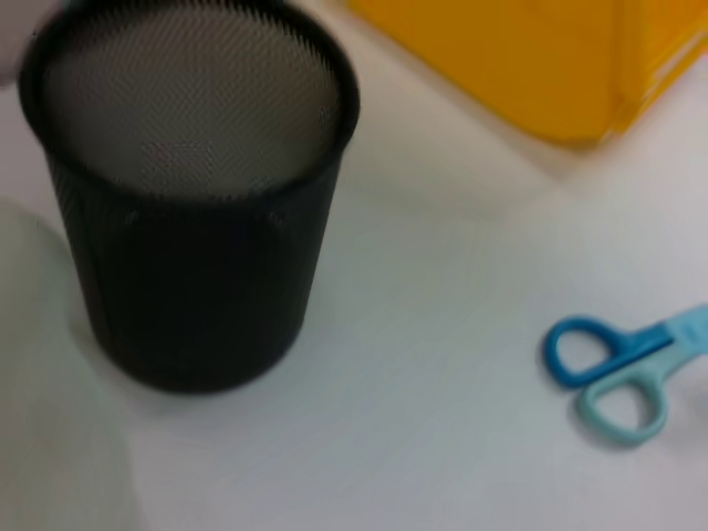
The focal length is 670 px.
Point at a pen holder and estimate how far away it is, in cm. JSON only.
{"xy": [189, 211], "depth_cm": 15.2}
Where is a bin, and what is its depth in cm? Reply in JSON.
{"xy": [520, 56], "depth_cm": 30.3}
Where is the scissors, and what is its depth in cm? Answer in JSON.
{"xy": [620, 371], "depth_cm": 26.5}
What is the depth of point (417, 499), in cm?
22.8
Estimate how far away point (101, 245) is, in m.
0.174
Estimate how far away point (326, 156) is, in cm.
16.5
